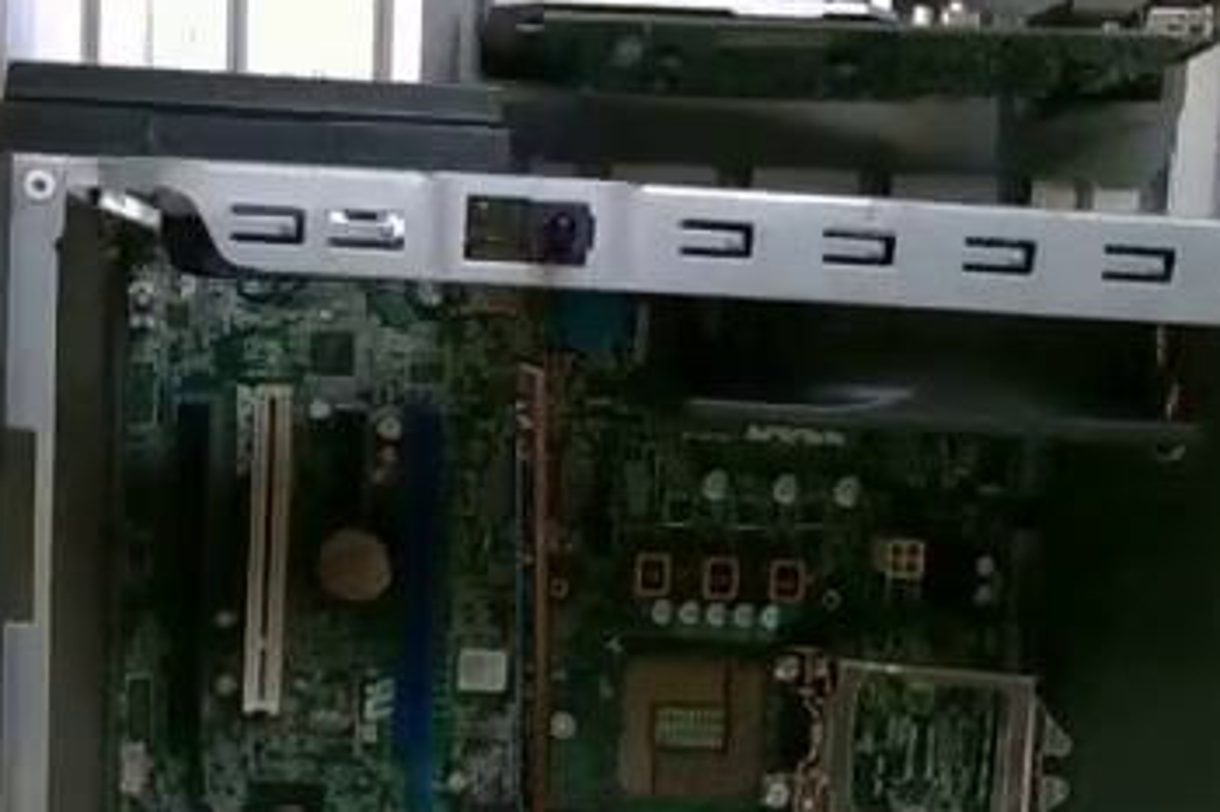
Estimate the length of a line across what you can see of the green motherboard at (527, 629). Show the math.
Actual size: about 25.0 cm
Edges: (118, 614), (1027, 648)
Apparent size = sqrt((1027 - 118)^2 + (648 - 614)^2) = 910 px
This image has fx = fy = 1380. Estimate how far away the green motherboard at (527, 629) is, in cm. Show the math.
Distance = focal length * actual size / apparent size = 1380 * 25.0 / 910 = 37.9 cm
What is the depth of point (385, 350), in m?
0.370
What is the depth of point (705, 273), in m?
0.212
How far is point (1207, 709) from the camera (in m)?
0.298
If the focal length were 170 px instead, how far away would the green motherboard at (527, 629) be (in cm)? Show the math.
Distance = focal length * actual size / apparent size = 170 * 25.0 / 910 = 4.7 cm
